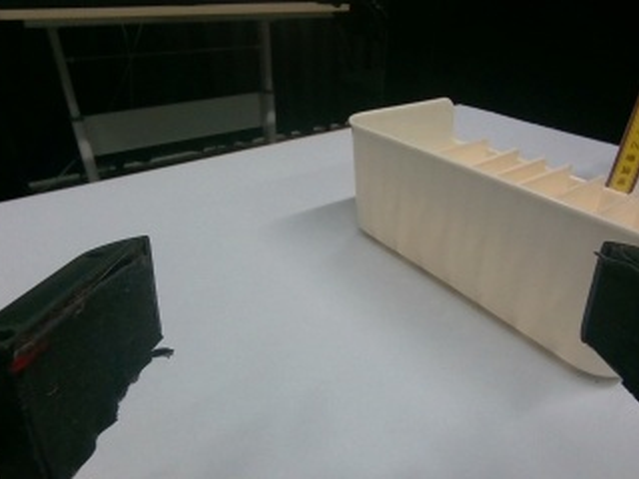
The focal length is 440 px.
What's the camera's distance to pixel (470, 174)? It's roughly 0.242m from the lens.
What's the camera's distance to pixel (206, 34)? It's roughly 1.725m from the lens.
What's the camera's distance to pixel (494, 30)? It's roughly 0.890m from the lens.
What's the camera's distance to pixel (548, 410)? It's roughly 0.214m from the lens.
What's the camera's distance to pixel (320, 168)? It's roughly 0.490m from the lens.
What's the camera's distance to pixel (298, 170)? It's roughly 0.486m from the lens.
